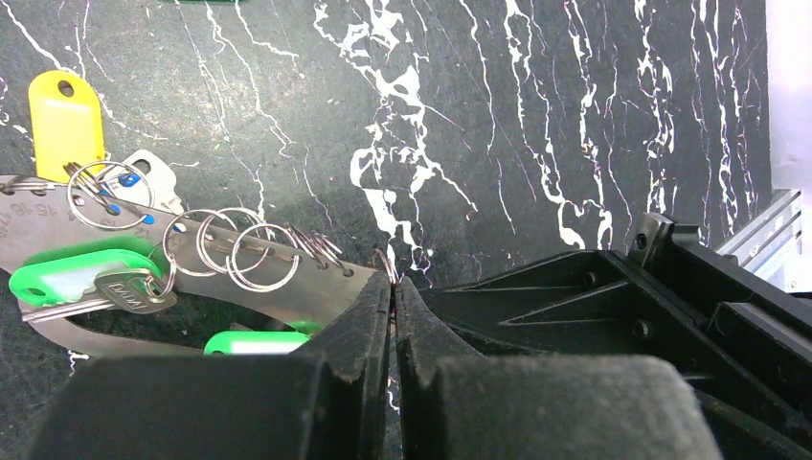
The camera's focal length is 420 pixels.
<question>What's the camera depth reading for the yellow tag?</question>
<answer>6.1 inches</answer>
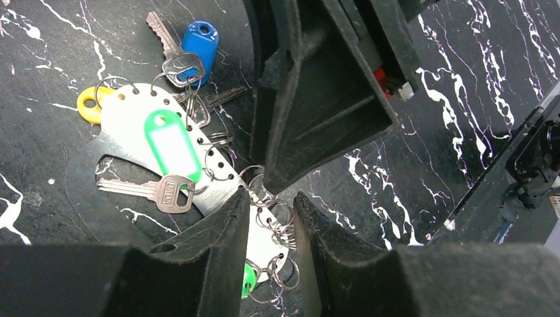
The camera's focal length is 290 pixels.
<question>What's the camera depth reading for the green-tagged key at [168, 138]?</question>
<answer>6.5 inches</answer>
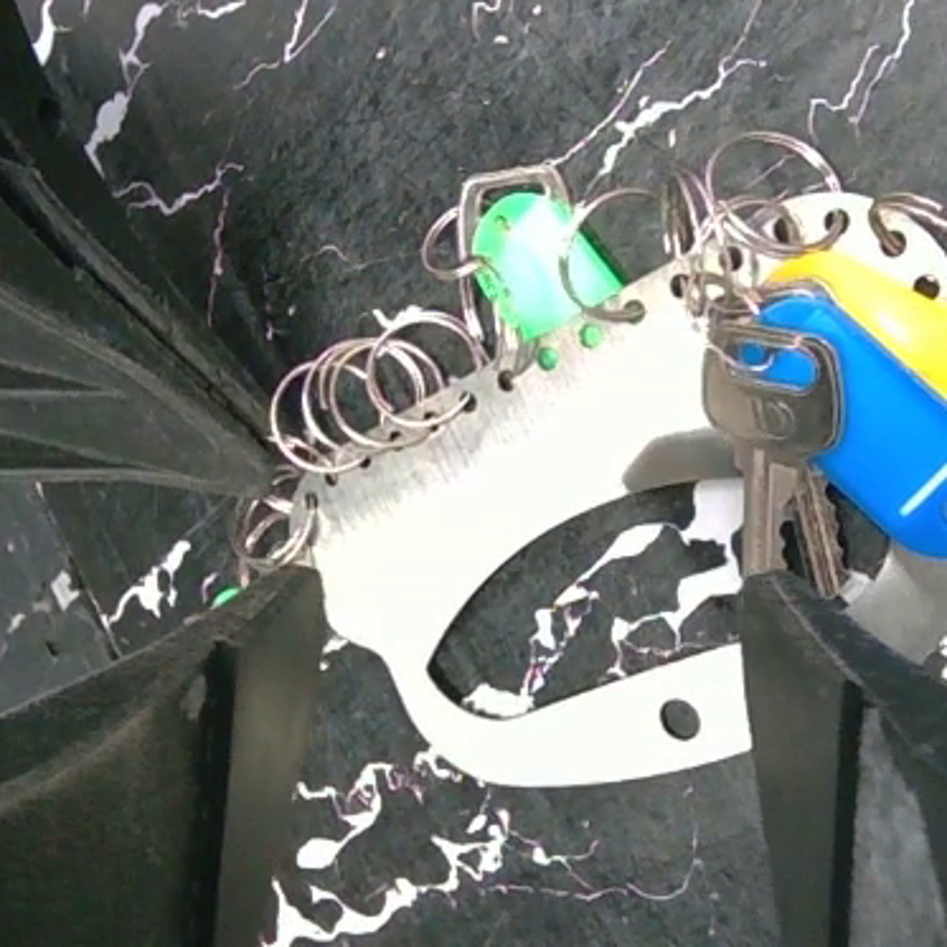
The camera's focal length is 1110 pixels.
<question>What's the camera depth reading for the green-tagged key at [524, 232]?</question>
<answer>7.9 inches</answer>
